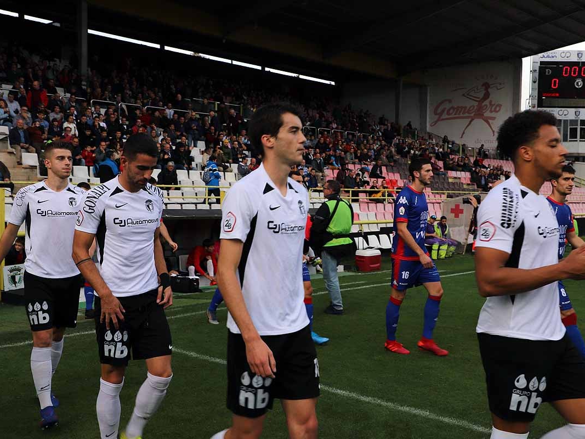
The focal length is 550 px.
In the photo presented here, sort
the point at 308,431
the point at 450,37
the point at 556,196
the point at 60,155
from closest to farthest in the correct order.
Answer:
1. the point at 308,431
2. the point at 60,155
3. the point at 556,196
4. the point at 450,37

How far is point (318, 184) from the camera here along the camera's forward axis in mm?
20377

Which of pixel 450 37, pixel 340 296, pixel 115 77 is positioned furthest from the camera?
pixel 450 37

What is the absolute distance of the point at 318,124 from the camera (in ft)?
96.0

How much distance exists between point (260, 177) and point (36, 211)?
2665mm

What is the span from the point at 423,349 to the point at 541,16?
29.1m

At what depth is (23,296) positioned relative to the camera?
938cm

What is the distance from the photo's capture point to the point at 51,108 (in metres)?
16.0

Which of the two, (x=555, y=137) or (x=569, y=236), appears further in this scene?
(x=569, y=236)

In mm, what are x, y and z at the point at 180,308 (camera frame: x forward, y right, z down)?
(9175, -1898, 1504)

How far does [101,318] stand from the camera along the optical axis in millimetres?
3621

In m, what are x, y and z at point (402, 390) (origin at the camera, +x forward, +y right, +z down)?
(5.17, 1.04, 1.61)

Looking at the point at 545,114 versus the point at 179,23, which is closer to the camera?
the point at 545,114

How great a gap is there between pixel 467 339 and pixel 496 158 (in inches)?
1393

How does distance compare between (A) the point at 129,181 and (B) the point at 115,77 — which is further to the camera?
(B) the point at 115,77

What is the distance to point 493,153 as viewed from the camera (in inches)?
1567

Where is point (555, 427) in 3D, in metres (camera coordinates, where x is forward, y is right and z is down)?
(4.34, 2.08, 1.64)

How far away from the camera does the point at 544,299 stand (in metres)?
2.66

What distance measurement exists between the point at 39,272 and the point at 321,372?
2.96 metres

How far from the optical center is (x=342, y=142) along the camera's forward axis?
92.6 feet

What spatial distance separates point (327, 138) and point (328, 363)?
2203 cm

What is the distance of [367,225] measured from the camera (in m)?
17.2

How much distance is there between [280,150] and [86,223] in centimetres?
163
